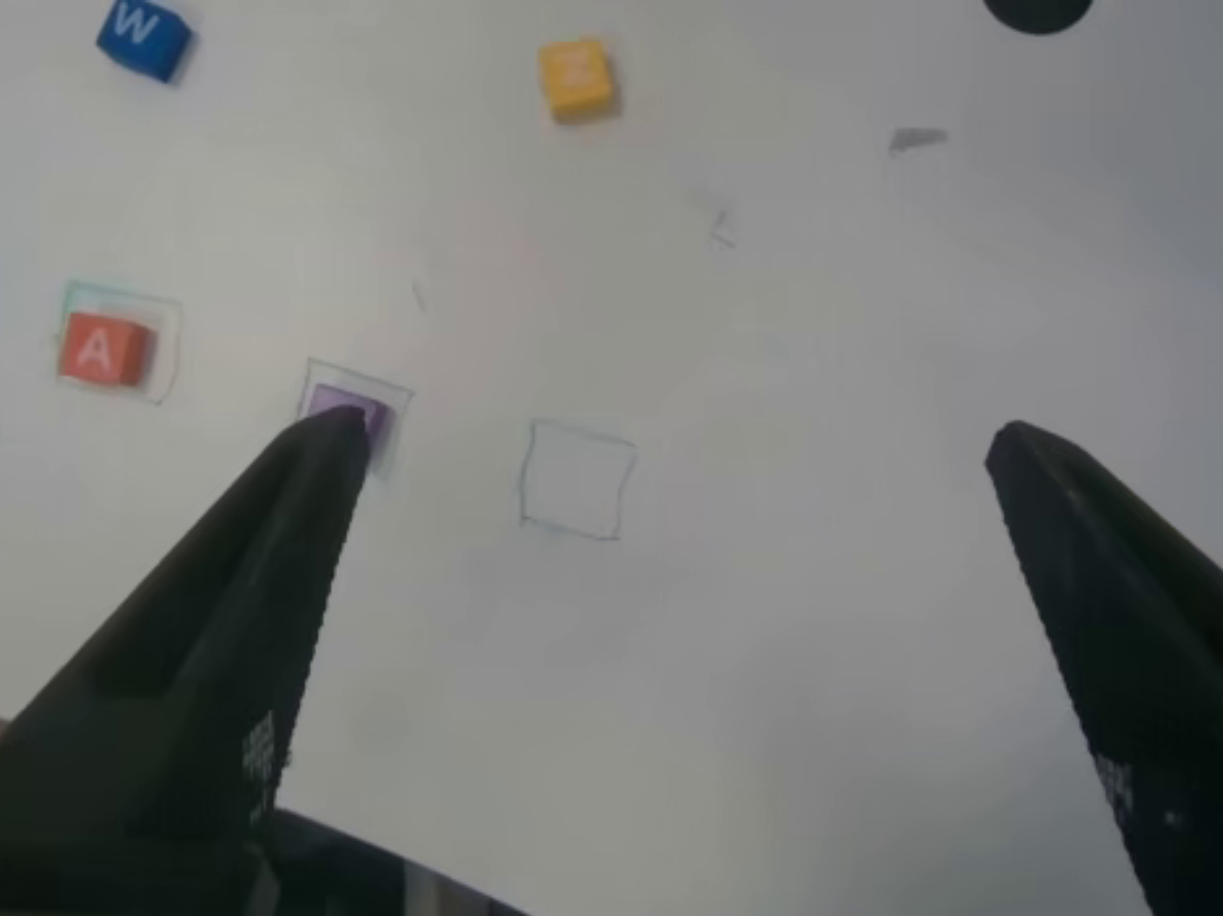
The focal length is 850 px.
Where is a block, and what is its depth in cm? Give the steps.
Pixel: (580, 90)
Edge pixels: (542, 88), (608, 72)
Span in the image = √((608 − 542)² + (88 − 72)²) = 68 px
Actual span ≈ 3.2 cm
Depth = focal length × actual span / span in the image = 850 × 3.2 / 68 = 40.0 cm
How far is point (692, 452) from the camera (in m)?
0.40
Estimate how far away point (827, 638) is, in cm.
39.9
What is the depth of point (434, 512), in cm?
40.1
